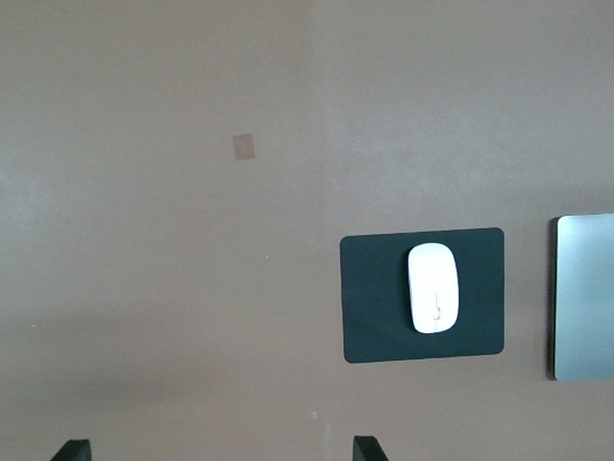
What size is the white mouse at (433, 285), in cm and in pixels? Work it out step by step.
Physical size: about 11.1 cm
Edges: (430, 243), (437, 333)
Size in pixels = sqrt((437 - 430)^2 + (333 - 243)^2) = 90 px
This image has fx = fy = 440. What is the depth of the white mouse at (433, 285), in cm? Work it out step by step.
Depth = focal length * physical size / size in pixels = 440 * 11.1 / 90 = 54.3 cm
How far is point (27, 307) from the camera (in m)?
0.554
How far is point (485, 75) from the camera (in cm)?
52.7
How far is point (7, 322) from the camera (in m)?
0.556
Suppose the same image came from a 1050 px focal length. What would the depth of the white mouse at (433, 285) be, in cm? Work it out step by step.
Depth = focal length * physical size / size in pixels = 1050 * 11.1 / 90 = 129.5 cm
